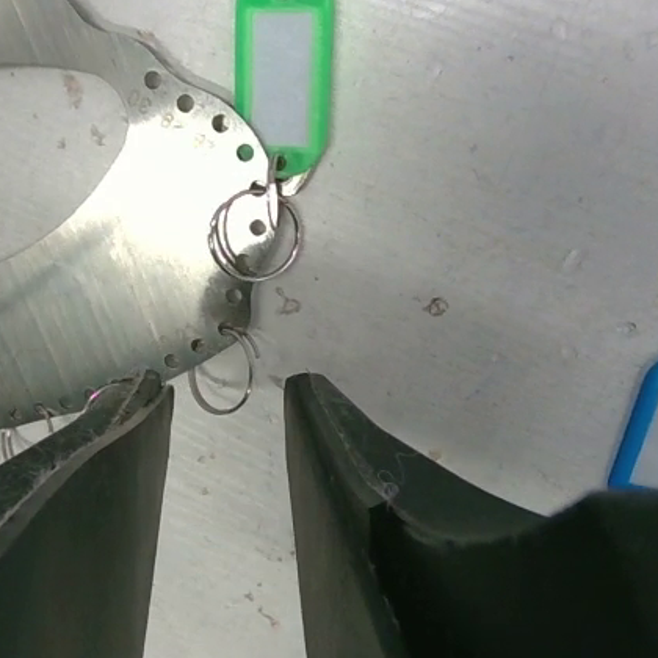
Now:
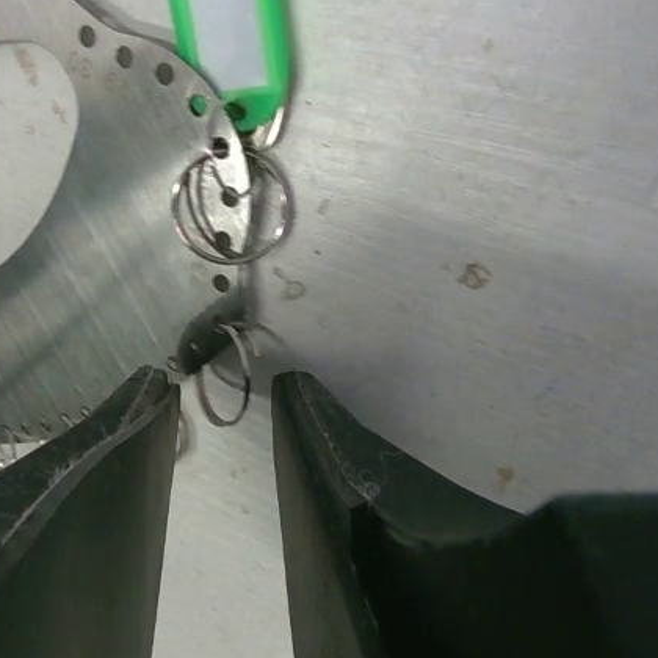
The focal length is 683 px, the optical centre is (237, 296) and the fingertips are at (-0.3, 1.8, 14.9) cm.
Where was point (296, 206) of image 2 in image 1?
[307, 241]
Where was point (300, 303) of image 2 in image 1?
[293, 317]
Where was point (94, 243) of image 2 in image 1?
[114, 252]
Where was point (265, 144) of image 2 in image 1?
[292, 191]
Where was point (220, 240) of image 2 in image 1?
[240, 261]
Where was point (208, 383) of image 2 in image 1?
[200, 379]
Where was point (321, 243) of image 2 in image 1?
[321, 272]
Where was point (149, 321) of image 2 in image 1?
[155, 322]
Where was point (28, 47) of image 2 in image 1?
[81, 76]
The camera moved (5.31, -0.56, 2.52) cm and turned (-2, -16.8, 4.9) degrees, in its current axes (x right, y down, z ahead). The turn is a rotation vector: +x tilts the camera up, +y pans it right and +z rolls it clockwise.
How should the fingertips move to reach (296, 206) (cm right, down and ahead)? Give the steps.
Same point in image 1: (307, 241)
Lens distortion: small
Without the rotation = (307, 241) rotated by (2, 16.8, -4.9) degrees = (516, 196)
Disparity in x = 516 - 296 = 220 px
Pixels from centre = 516 - 237 = 279 px
Depth = (focal length * move right - pixels from centre * move ahead) / disparity = (683 * 5.31 - 279 * 2.52) / 220 = (3626.73 - 703.08) / 220 = 2923.65 / 220 = 13.3 cm
Right of the camera = (x - centre x) * depth / focal length = (296 - 237) * 13.3 / 683 = 1.1 cm
Down from the camera = (y - centre y) * depth / focal length = (206 - 296) * 13.3 / 683 = -1.8 cm
Offset = (right, down, depth) - fingertips = (1.1, -1.8, 13.3) - (-0.3, 1.8, 14.9) = (1.4, -3.6, -1.6) cm
Between the fingers? no
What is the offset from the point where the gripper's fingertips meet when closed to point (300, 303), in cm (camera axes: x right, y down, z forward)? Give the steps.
Same point in image 1: (293, 317)
Lens distortion: small
Without the rotation = (293, 317) rotated by (2, 16.8, -4.9) degrees = (506, 279)
Disparity in x = 506 - 300 = 206 px
Pixels from centre = 506 - 237 = 269 px
Depth = (focal length * move right - pixels from centre * move ahead) / disparity = (683 * 5.31 - 269 * 2.52) / 206 = (3626.73 - 677.88) / 206 = 2948.85 / 206 = 14.3 cm
Right of the camera = (x - centre x) * depth / focal length = (300 - 237) * 14.3 / 683 = 1.3 cm
Down from the camera = (y - centre y) * depth / focal length = (303 - 296) * 14.3 / 683 = 0.1 cm
Offset = (right, down, depth) - fingertips = (1.3, 0.1, 14.3) - (-0.3, 1.8, 14.9) = (1.6, -1.7, -0.6) cm
Between the fingers? maybe
